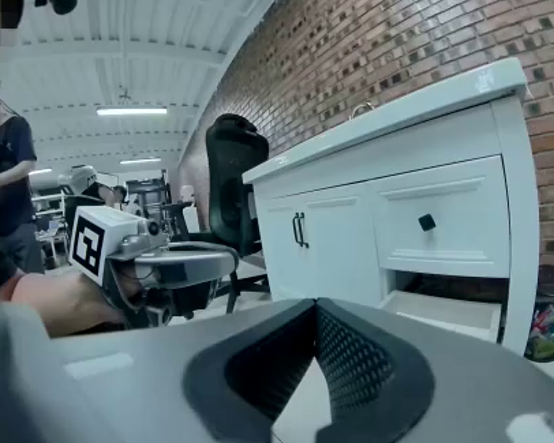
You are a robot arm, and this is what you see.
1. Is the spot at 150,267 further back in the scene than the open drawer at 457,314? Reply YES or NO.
NO
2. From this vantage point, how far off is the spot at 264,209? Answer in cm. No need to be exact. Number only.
94
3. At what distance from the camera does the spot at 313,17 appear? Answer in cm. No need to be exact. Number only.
92
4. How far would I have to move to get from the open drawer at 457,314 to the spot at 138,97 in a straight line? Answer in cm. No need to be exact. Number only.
458
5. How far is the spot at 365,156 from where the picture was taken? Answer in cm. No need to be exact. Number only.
44
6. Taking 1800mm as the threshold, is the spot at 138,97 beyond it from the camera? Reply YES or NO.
YES
